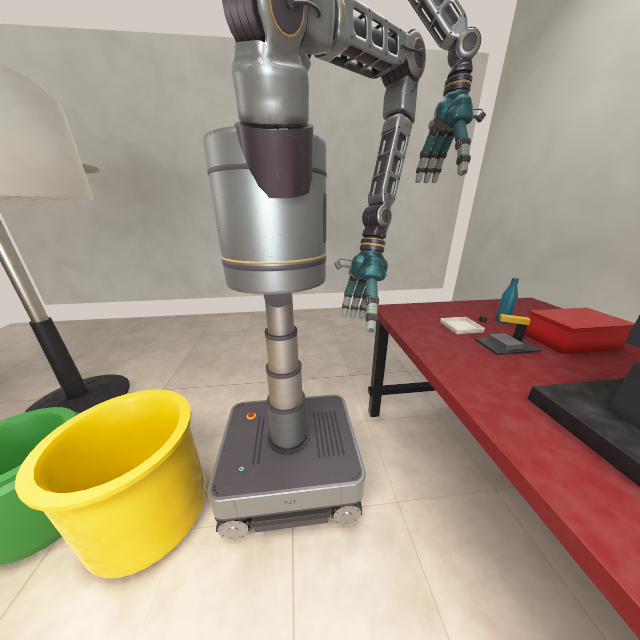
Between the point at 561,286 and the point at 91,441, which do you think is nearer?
the point at 91,441

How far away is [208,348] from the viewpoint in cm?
252.0

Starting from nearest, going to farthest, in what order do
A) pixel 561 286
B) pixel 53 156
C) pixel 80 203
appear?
pixel 53 156 < pixel 561 286 < pixel 80 203

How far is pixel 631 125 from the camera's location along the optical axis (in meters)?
1.179

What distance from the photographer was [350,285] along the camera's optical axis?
0.927 m

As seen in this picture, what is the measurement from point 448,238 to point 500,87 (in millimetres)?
2337

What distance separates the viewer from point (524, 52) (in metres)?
1.678

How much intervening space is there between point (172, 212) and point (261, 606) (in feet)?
13.315

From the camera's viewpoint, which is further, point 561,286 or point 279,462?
point 561,286

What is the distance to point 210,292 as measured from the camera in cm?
396.6

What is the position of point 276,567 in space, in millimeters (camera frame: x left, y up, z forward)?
(170, -965, 965)

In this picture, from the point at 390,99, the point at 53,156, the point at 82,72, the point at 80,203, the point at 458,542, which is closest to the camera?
the point at 390,99

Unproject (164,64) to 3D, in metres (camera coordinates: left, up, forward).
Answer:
(1.797, 2.952, 2.860)

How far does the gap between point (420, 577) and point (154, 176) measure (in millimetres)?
4506

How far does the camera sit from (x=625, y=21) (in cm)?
118.0

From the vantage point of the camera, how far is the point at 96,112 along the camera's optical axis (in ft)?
9.705

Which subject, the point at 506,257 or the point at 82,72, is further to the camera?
the point at 82,72

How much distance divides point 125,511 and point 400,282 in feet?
13.775

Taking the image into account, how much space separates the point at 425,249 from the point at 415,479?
365.7cm

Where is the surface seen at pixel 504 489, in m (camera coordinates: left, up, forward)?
(-0.915, -0.841, 1.228)

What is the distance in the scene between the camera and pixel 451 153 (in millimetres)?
3561

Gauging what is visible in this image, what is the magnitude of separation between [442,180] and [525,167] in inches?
89.15

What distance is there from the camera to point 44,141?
124.8cm
